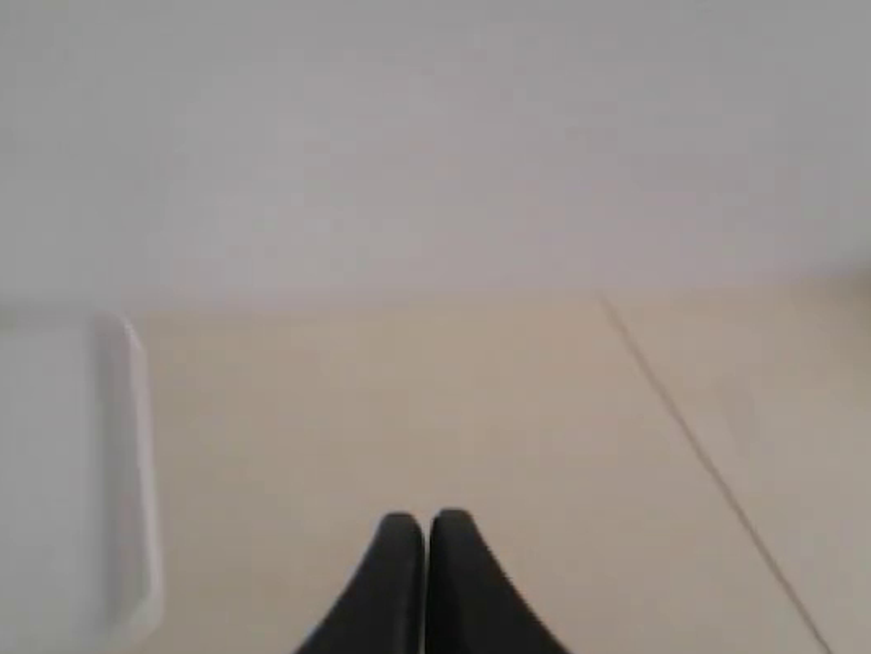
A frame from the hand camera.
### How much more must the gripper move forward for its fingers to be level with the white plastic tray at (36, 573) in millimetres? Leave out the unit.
252

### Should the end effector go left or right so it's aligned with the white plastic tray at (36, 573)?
left

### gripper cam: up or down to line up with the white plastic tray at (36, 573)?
down

